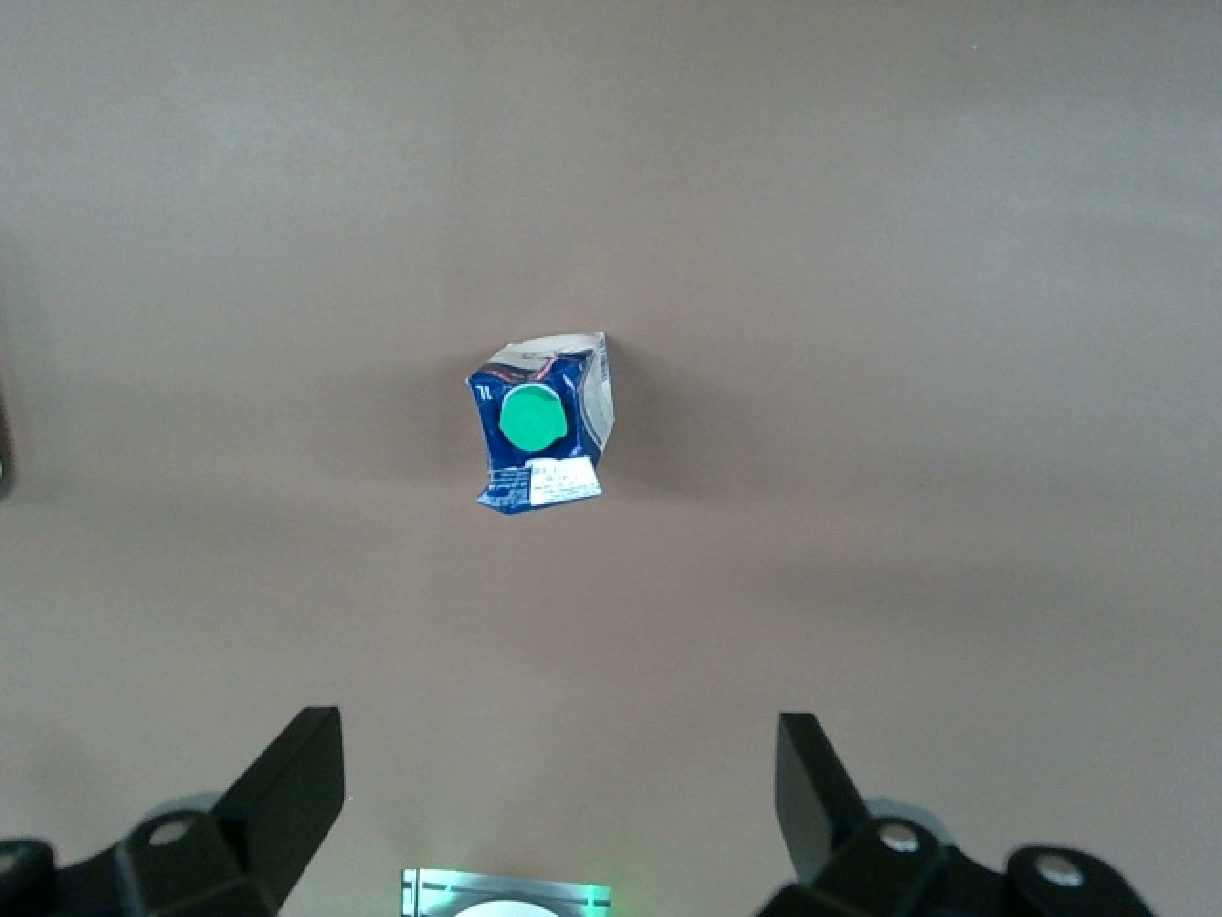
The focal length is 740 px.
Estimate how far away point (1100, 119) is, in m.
0.513
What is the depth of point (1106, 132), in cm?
51.5
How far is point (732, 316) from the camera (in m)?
0.551
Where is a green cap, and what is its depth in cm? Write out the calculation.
Position in the image: (531, 419)
Edges: (516, 386), (546, 446)
Apparent size = sqrt((546 - 516)^2 + (446 - 386)^2) = 67 px
True size ≈ 3.6 cm
Distance = focal length * true size / apparent size = 740 * 3.6 / 67 = 39.8 cm
